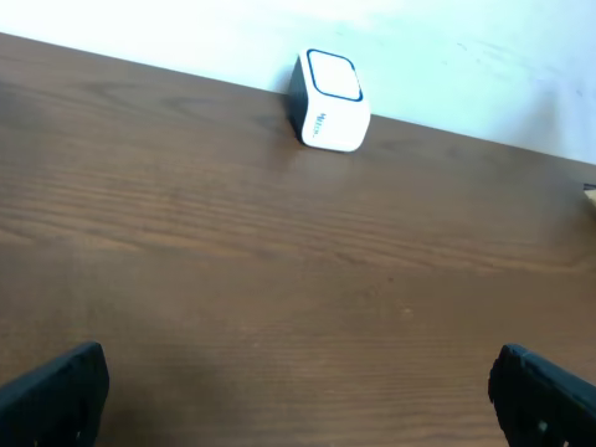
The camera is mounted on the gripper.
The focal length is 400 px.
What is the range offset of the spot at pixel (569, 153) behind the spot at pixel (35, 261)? Roughly 57.5 cm.
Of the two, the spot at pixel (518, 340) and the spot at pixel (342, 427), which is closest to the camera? The spot at pixel (342, 427).
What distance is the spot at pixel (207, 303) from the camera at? Roughly 29.0 cm.
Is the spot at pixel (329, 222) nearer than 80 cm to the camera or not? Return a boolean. True
